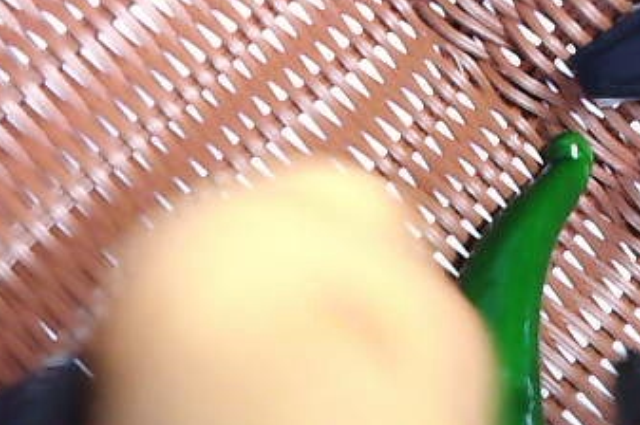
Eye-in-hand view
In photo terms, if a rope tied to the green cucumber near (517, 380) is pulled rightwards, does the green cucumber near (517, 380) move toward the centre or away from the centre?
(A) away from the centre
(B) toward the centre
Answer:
A
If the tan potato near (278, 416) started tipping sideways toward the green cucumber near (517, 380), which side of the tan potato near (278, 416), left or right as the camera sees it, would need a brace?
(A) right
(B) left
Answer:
A
